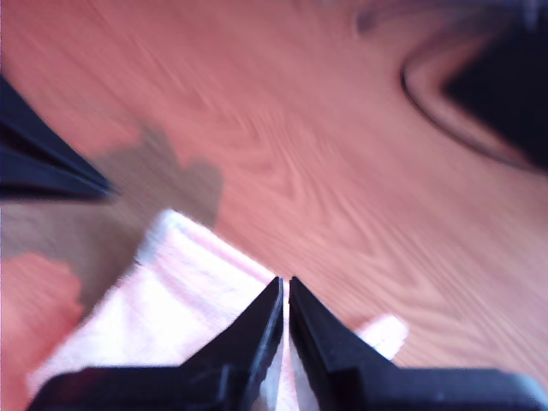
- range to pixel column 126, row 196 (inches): 11.6
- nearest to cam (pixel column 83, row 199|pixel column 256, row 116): pixel column 83, row 199
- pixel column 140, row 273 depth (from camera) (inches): 10.2
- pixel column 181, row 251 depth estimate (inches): 10.2
